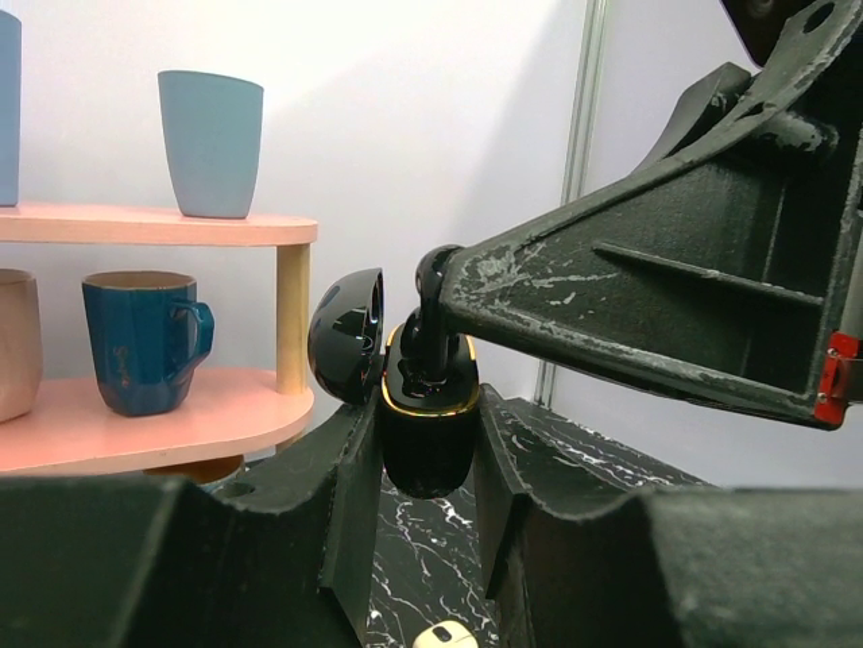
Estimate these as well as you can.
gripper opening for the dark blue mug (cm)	9.7
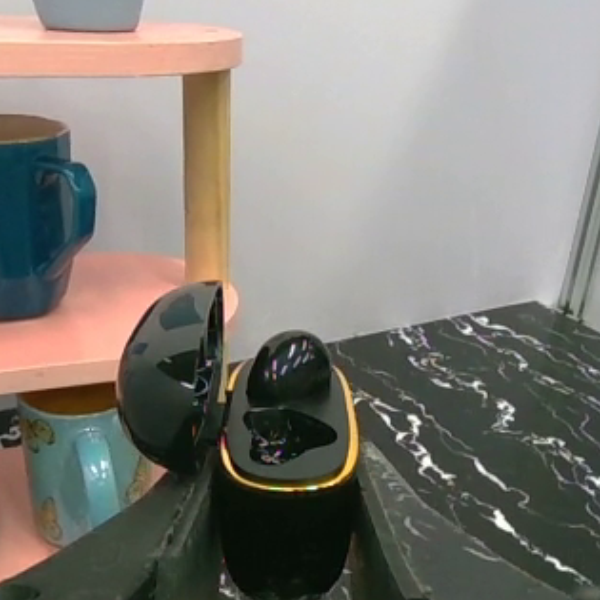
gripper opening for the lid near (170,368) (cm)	1.6
